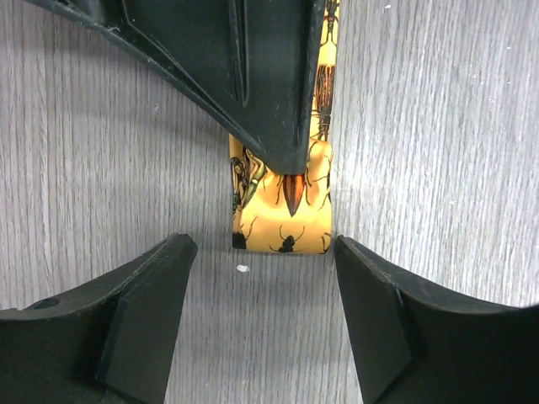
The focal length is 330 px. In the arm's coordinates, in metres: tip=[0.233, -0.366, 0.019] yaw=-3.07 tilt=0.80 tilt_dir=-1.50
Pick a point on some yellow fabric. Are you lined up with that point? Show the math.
Yellow fabric: pixel (281, 215)
Spot straight below the gripper: (262, 244)
Gap right in the picture ≈ 0.008 m
Gap up in the picture ≈ 0.014 m
Picture right, in the arm's axes = (cos(yaw), sin(yaw)) = (cos(-3.07), sin(-3.07)) = (-0.997, -0.072)
Picture up, in the arm's axes = (-sin(yaw), cos(yaw)) = (0.072, -0.997)
Move = gap right × picture right + gap up × picture up = 0.008 × (-0.997, -0.072) + 0.014 × (0.072, -0.997) = (-0.007, -0.015) m
Goal = tip + move = (0.233, -0.366) + (-0.007, -0.015) = (0.226, -0.381) m
Distance to move = √((-0.007)² + (-0.015)²) = 0.017 m
Lined up (within 0.02 m)? 0.017 < 0.02, so yes
